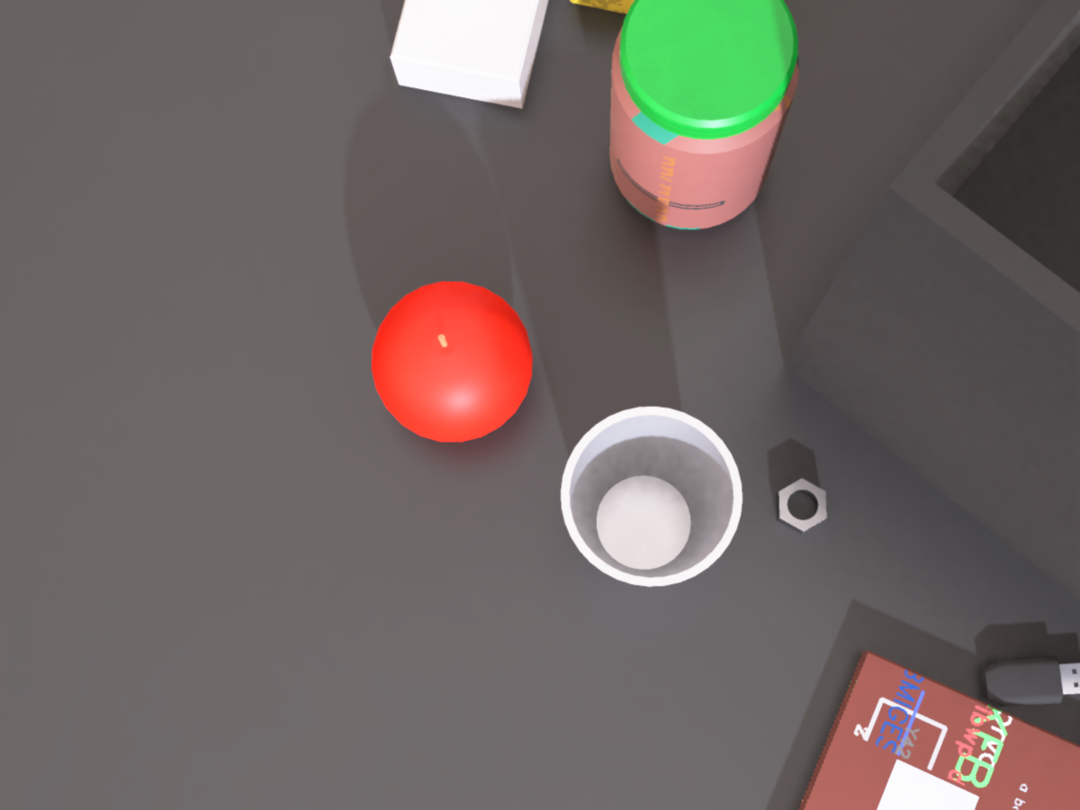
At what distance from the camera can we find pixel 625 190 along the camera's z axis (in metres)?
0.60

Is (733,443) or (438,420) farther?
(733,443)

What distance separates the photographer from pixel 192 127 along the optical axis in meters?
0.63

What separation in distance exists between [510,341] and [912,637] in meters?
0.21

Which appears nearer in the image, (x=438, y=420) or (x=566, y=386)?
(x=438, y=420)

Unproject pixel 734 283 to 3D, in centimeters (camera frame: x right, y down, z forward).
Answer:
(8.5, -5.3, 60.6)

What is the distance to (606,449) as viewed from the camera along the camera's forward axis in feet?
1.74

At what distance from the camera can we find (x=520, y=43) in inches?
23.61

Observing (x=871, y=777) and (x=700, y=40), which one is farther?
(x=871, y=777)

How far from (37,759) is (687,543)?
285mm

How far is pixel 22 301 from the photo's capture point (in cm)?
61.8

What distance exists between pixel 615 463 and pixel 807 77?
20.4cm

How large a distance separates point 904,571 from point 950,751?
0.242 ft

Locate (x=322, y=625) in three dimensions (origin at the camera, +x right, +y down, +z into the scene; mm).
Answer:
(-91, 93, 585)

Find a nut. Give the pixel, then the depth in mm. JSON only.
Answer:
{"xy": [810, 491], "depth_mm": 577}

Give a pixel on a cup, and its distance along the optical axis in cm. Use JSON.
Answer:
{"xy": [652, 496], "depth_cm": 58.5}

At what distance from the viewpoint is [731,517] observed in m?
0.50

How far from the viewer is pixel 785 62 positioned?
0.50m

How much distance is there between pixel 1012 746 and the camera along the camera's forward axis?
1.809ft
